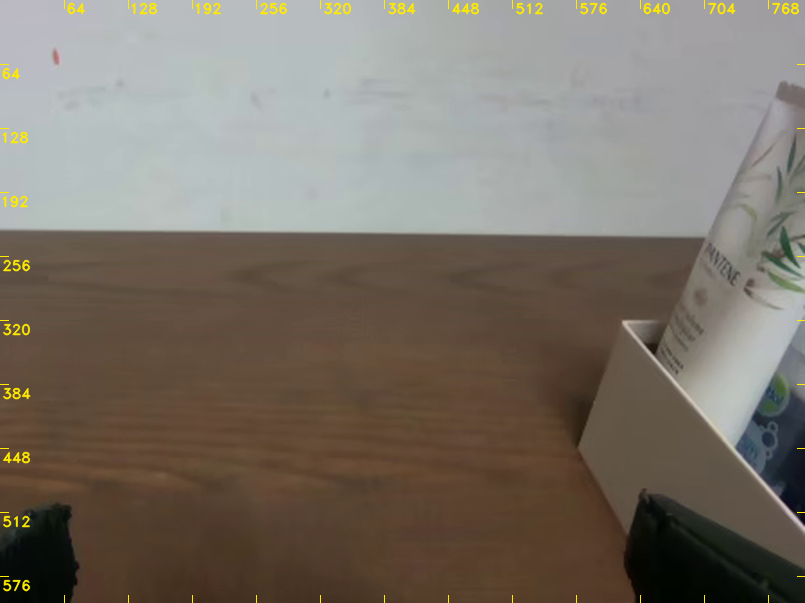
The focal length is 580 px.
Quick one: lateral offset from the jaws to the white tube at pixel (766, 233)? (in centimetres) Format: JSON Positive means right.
{"right_cm": 16.7}
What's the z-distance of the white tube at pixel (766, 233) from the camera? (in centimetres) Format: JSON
{"value_cm": 22.5}
